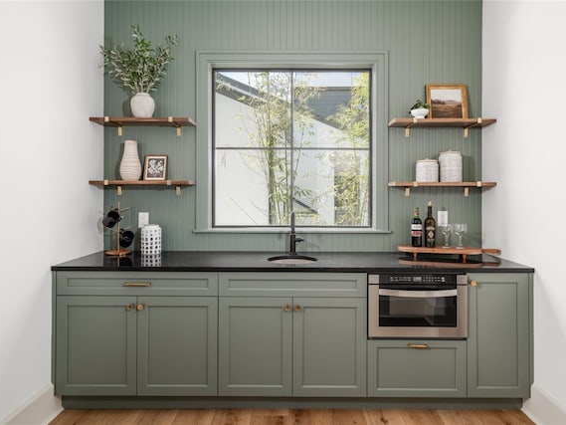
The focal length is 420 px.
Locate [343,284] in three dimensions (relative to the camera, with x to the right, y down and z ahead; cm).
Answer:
(38, 44, 258)

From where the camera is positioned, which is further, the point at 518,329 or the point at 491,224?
the point at 491,224

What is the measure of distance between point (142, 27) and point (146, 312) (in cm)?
217

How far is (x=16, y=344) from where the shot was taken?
7.58 ft

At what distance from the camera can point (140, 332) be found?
2615 millimetres

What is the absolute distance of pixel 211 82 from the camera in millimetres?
3337

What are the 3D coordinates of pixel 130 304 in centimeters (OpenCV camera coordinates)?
(-93, 56, 261)

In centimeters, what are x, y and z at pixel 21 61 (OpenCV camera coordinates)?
(-142, -82, 233)

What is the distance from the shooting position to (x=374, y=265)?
2636 mm

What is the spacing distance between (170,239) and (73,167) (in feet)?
2.82

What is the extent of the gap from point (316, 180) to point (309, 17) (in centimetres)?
131

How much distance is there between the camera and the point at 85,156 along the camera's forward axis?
305cm

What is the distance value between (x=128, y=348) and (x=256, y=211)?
1551 mm

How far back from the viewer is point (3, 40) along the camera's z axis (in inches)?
86.1

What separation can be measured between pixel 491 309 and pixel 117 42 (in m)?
3.28

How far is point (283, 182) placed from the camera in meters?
3.57

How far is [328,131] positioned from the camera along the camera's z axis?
3.73 m

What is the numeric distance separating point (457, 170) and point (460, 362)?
1.35 meters

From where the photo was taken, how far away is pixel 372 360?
8.45ft

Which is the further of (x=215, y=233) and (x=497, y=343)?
(x=215, y=233)

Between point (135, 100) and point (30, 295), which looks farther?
point (135, 100)
